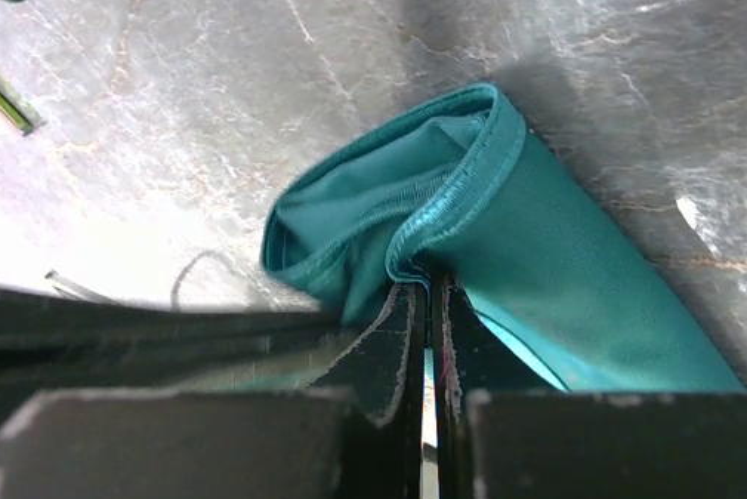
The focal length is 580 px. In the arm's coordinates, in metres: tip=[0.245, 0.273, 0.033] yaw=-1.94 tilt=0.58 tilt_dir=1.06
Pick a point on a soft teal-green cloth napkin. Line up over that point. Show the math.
Soft teal-green cloth napkin: pixel (453, 188)
Where the gripper would land: (475, 228)
Error right in the picture ≈ 0.006 m, after correcting for the viewing angle (in raw pixels, the point is left of the landing spot)
Error up in the picture ≈ 0.035 m
Picture right, in the arm's axes = (cos(yaw), sin(yaw)) = (cos(-1.94), sin(-1.94)) = (-0.361, -0.933)
Picture up, in the arm's axes = (-sin(yaw), cos(yaw)) = (0.933, -0.361)
Move = error right × picture right + error up × picture up = 0.006 × (-0.361, -0.933) + 0.035 × (0.933, -0.361) = (0.030, -0.018) m
New position = tip + move = (0.245, 0.273) + (0.030, -0.018) = (0.275, 0.255) m
Distance to move = √(0.030² + (-0.018)²) = 0.035 m
Lined up before the move (within 0.02 m)? 0.035 ≥ 0.02, so no
